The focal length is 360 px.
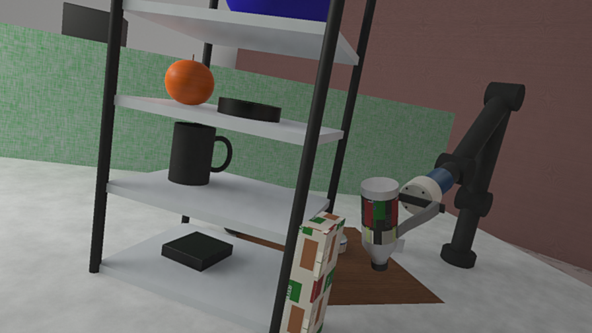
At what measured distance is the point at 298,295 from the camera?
459mm

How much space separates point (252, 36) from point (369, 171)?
1.003 meters

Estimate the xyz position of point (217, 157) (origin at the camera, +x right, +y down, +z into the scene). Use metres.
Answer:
(-0.281, -0.032, 1.291)

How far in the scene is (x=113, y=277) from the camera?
0.584m

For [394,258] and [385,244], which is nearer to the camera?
[385,244]

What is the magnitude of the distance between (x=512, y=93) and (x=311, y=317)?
70.1cm

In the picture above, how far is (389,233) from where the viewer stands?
597 mm

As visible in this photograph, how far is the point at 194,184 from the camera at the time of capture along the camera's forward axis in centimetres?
63.6

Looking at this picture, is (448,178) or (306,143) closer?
(306,143)

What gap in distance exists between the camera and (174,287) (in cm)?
56.2

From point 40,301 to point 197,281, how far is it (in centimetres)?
21.2

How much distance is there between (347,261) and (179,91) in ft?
1.674

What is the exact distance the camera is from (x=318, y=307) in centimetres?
48.6

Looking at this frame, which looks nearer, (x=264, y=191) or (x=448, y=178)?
(x=264, y=191)

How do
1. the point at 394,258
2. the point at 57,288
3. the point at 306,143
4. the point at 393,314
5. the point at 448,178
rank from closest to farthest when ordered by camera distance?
the point at 306,143 → the point at 57,288 → the point at 393,314 → the point at 448,178 → the point at 394,258

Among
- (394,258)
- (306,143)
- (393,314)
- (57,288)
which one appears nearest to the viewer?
(306,143)

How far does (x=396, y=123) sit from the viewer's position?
144.8cm

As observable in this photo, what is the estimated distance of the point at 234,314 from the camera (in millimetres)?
524

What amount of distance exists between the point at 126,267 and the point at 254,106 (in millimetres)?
340

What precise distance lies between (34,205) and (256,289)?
0.570 metres

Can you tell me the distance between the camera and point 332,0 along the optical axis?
1.388ft

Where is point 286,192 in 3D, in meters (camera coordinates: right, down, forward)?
(-0.019, 0.051, 0.707)

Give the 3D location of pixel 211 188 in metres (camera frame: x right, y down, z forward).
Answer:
(-0.150, 0.039, 0.640)
